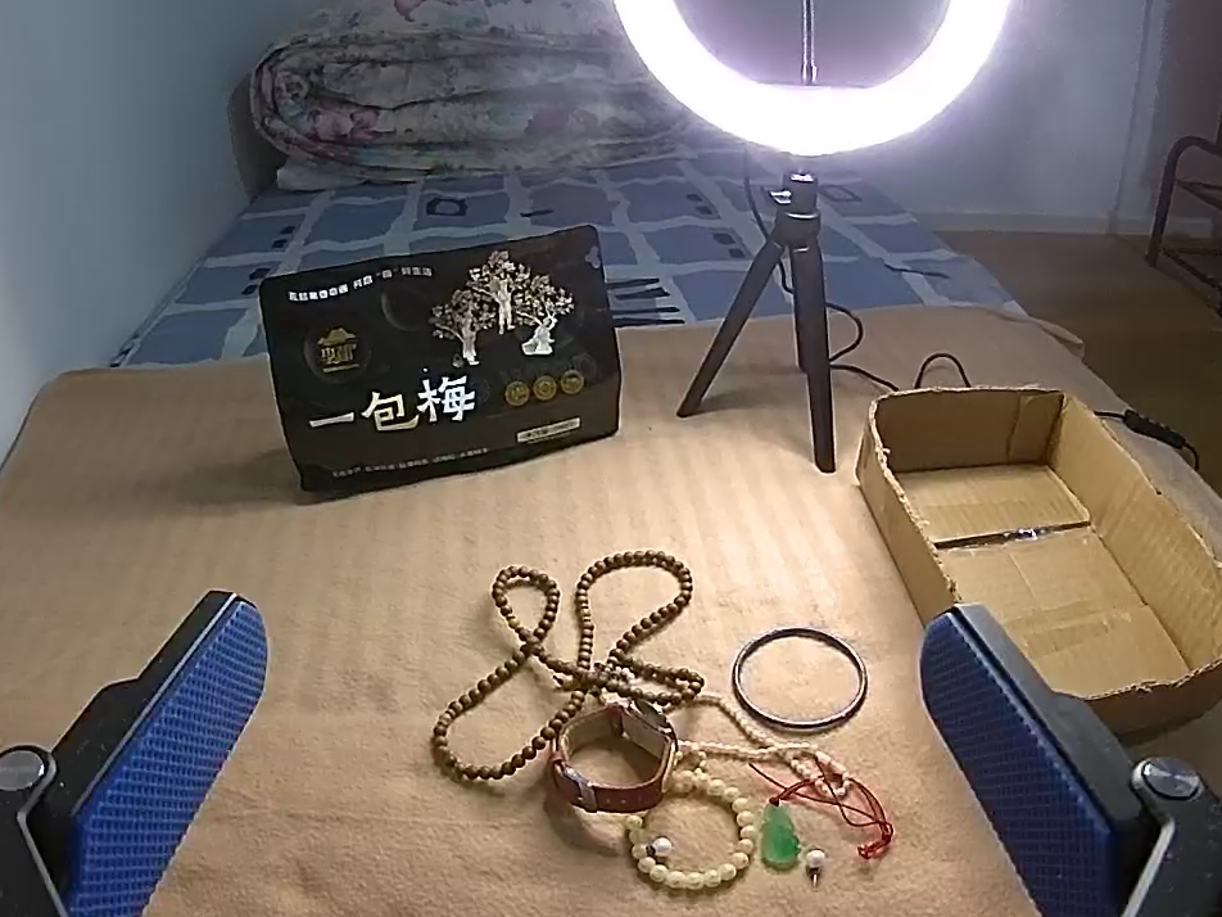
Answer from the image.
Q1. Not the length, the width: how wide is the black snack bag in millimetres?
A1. Around 149 millimetres

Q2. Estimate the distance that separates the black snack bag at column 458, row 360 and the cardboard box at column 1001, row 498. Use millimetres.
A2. Around 384 millimetres

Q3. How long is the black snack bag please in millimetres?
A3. Around 236 millimetres

